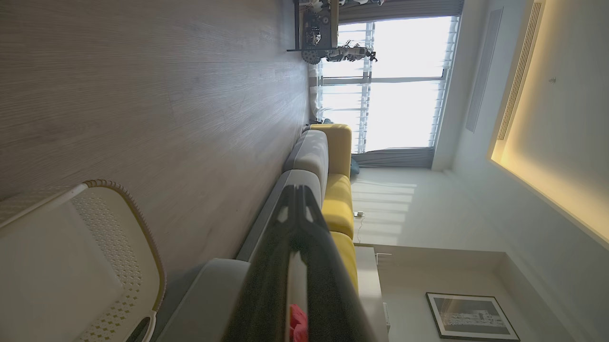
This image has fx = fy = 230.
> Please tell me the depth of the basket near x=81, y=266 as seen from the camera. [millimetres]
390
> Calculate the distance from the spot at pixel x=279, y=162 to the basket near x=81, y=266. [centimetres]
164.3
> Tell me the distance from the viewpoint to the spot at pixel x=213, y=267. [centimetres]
67.4
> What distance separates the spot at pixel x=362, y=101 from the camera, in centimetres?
389.2
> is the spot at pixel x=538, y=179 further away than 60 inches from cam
yes
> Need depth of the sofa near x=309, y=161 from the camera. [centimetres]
202.5
